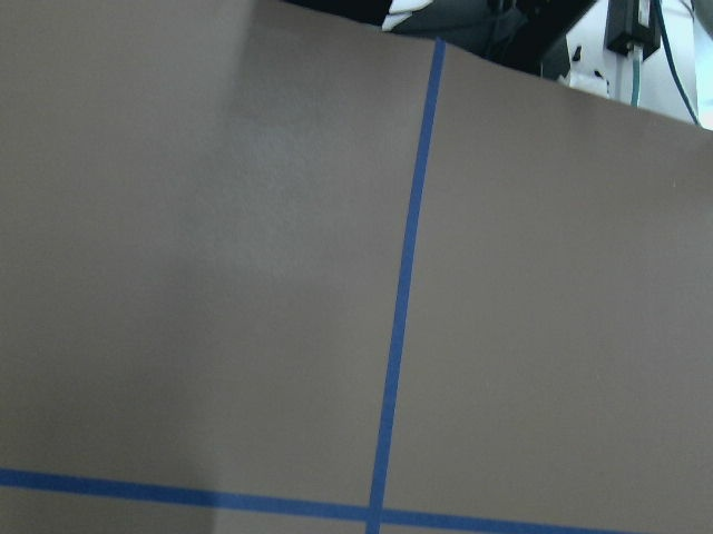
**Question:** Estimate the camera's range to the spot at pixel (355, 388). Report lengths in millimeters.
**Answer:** 373 millimeters, roughly.

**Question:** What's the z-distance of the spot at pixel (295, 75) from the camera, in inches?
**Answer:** Estimated at 16.6 inches.

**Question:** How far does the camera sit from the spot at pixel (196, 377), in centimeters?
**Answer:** The camera is 34.9 centimeters from the spot at pixel (196, 377).

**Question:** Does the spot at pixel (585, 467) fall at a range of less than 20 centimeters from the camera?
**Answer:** No.

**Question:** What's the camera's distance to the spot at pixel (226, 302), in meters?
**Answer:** Looks like 0.365 meters.

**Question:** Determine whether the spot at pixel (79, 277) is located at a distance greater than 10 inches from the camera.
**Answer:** Yes.

